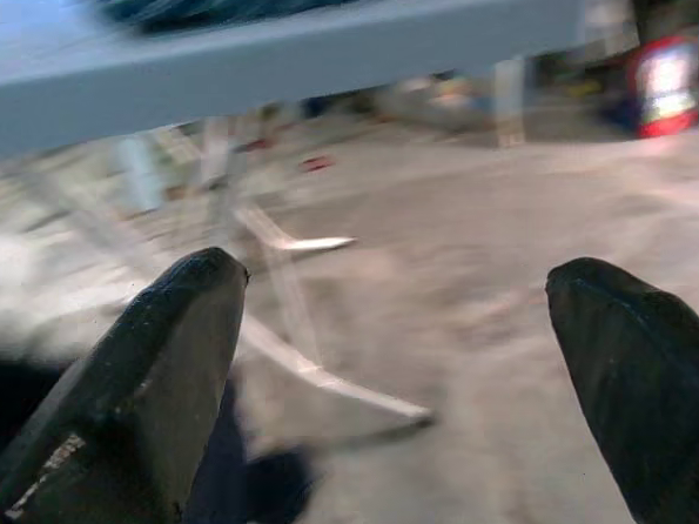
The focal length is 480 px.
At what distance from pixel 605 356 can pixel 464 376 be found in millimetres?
852

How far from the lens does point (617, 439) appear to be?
0.249 feet

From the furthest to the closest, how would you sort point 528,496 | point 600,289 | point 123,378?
point 528,496, point 600,289, point 123,378

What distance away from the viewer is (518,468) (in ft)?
2.542

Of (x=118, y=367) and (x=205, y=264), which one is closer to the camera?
(x=118, y=367)

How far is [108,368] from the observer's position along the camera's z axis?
2.43 inches

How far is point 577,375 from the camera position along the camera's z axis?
0.293 ft

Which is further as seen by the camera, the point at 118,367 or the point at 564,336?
the point at 564,336

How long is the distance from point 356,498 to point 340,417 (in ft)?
0.453

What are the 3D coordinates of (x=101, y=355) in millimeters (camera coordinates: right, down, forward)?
(-33, 13, 65)

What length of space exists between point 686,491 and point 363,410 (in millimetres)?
833

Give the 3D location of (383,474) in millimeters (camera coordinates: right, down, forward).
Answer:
(57, 352, 790)

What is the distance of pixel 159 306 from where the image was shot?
71 millimetres

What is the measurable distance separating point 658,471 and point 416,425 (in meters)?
0.811

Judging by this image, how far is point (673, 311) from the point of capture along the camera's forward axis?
71 mm

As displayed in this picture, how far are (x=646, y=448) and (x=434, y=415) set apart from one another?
81.8 centimetres

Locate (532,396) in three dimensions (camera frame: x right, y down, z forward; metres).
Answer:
(0.329, 0.242, 0.848)

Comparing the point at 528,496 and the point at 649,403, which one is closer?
the point at 649,403

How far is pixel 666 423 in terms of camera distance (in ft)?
0.212

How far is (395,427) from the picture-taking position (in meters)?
0.837

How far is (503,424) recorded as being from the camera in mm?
820

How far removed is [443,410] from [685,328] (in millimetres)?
829

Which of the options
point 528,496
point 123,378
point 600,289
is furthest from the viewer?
point 528,496
